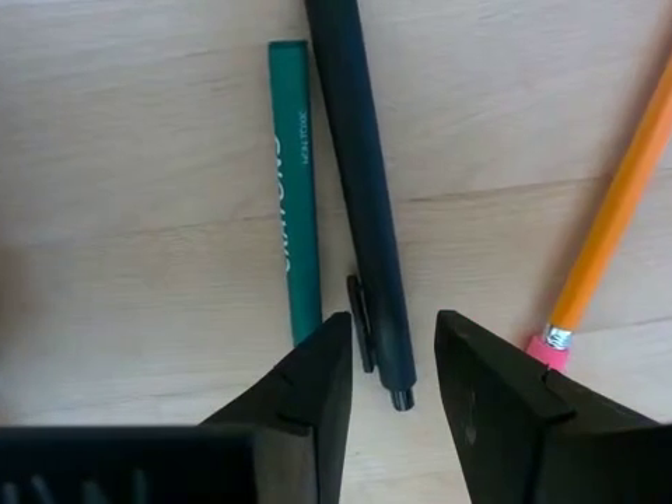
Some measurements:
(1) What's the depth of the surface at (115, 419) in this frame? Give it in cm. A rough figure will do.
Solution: Approximately 12 centimeters
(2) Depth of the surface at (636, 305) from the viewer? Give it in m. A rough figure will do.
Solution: Approximately 0.13 meters
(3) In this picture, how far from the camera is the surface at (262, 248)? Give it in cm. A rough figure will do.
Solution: Approximately 11 centimeters
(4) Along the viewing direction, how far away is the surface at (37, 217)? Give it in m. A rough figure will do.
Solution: Approximately 0.10 meters
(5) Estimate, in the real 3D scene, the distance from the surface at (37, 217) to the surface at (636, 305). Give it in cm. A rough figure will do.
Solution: Approximately 16 centimeters
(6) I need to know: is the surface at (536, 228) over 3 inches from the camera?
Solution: Yep
